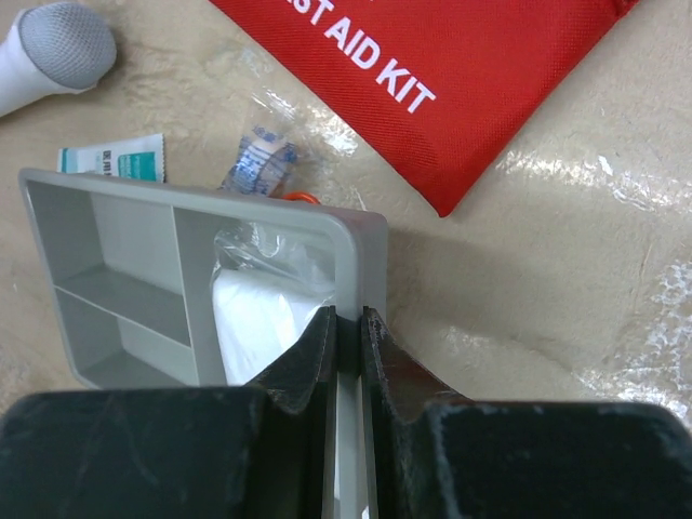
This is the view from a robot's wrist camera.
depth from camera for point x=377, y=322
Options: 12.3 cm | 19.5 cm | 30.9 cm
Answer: 12.3 cm
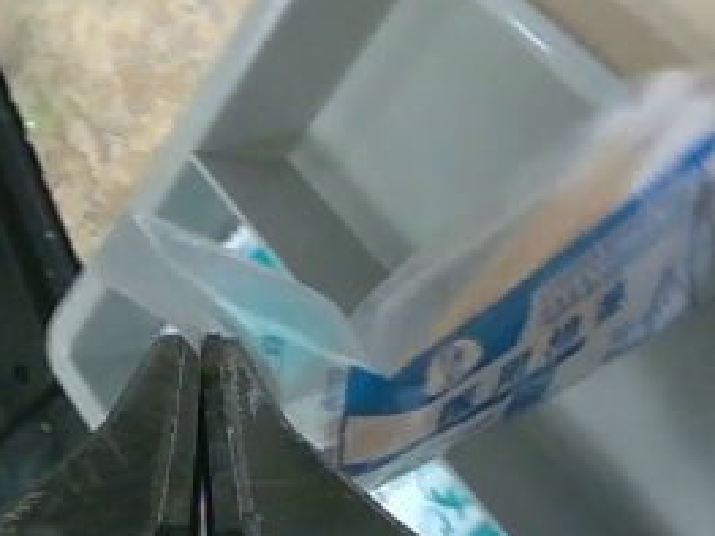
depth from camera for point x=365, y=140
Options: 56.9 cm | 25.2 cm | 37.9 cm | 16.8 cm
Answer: 25.2 cm
